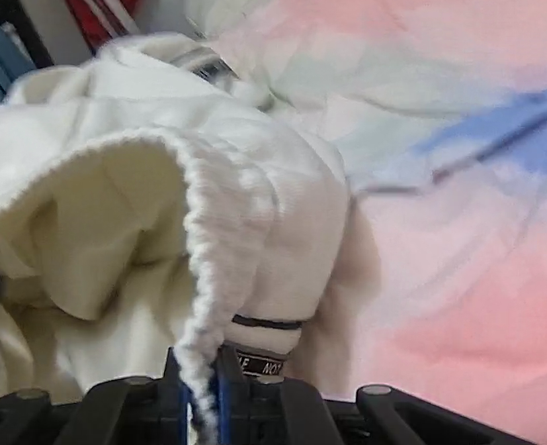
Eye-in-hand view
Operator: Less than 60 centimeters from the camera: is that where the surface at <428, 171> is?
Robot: yep
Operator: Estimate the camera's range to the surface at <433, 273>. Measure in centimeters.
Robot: 22.6 centimeters
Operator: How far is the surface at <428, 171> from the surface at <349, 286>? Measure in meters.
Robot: 0.088 meters
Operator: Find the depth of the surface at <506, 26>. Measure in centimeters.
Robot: 36.0 centimeters
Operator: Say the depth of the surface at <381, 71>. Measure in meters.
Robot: 0.375 meters
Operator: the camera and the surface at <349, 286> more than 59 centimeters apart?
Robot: nope
